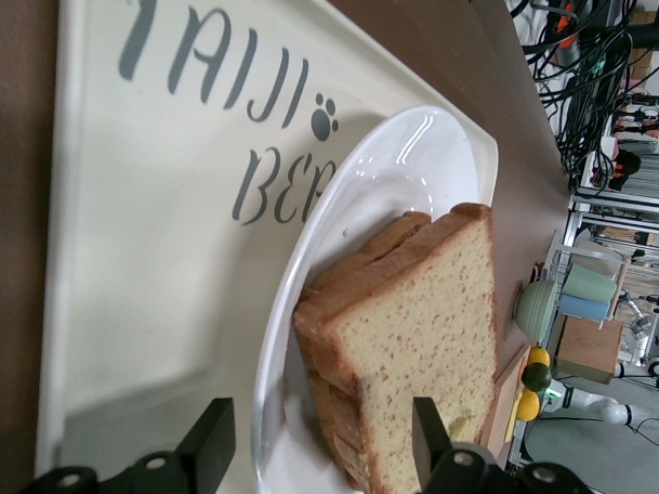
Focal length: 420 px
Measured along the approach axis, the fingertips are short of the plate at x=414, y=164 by 0.071 m.
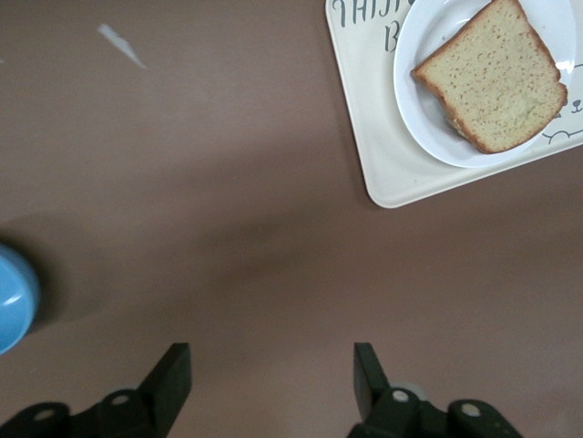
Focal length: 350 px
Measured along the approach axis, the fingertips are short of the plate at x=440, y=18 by 0.257 m.
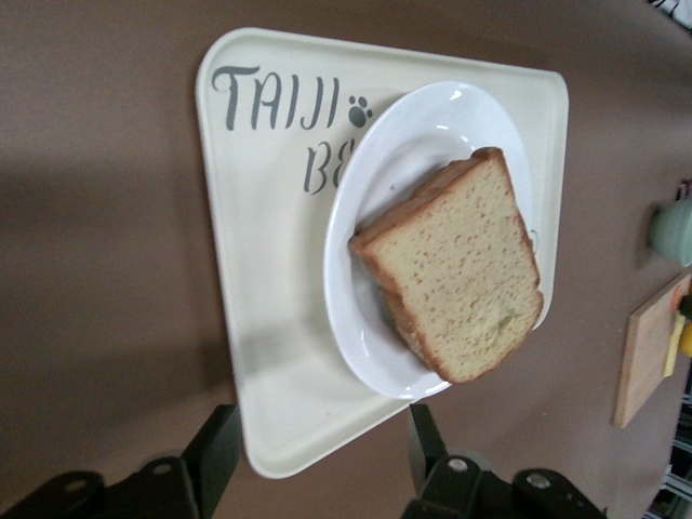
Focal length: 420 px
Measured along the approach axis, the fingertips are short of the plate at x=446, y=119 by 0.140 m.
